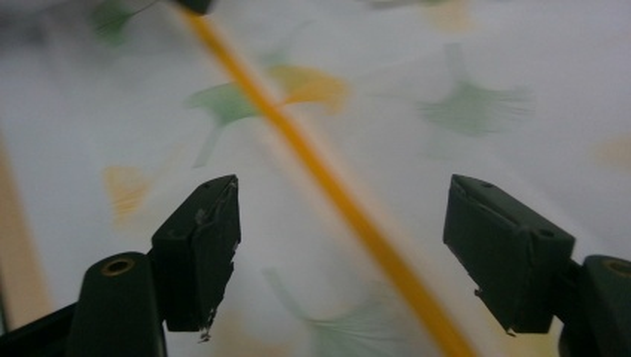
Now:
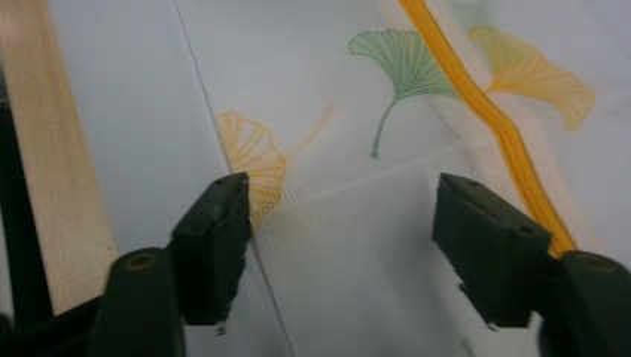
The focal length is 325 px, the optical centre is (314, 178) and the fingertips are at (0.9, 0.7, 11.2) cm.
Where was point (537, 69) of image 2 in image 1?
[315, 82]
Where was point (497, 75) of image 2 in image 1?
[288, 94]
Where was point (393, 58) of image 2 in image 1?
[218, 102]
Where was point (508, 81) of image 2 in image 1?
[294, 95]
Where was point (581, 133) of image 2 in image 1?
[341, 114]
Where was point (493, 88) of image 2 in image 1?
[283, 103]
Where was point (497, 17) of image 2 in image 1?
[291, 56]
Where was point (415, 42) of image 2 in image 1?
[231, 88]
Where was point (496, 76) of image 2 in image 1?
[287, 95]
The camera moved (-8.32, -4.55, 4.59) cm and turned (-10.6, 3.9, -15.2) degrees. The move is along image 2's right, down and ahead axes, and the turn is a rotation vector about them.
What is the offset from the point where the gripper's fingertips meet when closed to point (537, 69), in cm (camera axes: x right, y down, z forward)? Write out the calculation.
Match in image 1: (315, 82)
Lens distortion: small
Without the rotation = (315, 82) rotated by (10.6, -3.9, 15.2) degrees = (328, 14)
Disparity in x = 328 - 537 = -209 px
Pixels from centre = 328 - 314 = 14 px
Depth = (focal length × move right - pixels from centre × move ahead) / disparity = (325 × (-8.32) - 14 × 4.59) / (-209) = (-2704 - 64.26) / (-209) = -2768.26 / (-209) = 13.2 cm
Right of the camera ≈ 9.2 cm
Down from the camera ≈ -4.5 cm
From the fingertips = (right, down, depth) - fingertips = (9.2, -4.5, 13.2) - (0.9, 0.7, 11.2) = (8.3, -5.2, 2.0) cm
If I closed now, would that point be between the fingertips? no
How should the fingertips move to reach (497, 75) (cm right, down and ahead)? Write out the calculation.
Match in image 1: (288, 94)
Lens distortion: small
Without the rotation = (288, 94) rotated by (10.6, -3.9, 15.2) degrees = (296, 18)
Disparity in x = 296 - 497 = -201 px
Pixels from centre = 296 - 314 = -18 px
Depth = (focal length × move right - pixels from centre × move ahead) / disparity = (325 × (-8.32) - (-18) × 4.59) / (-201) = (-2704 - (-82.62)) / (-201) = -2621.38 / (-201) = 13.0 cm
Right of the camera = (x - centre x) × depth / focal length = (497 - 314) × 13.0 / 325 = 7.3 cm
Down from the camera = (y - centre y) × depth / focal length = (75 - 178) × 13.0 / 325 = -4.1 cm
From the fingertips = (right, down, depth) - fingertips = (7.3, -4.1, 13.0) - (0.9, 0.7, 11.2) = (6.4, -4.8, 1.8) cm
If I closed now, would that point be between the fingertips? no
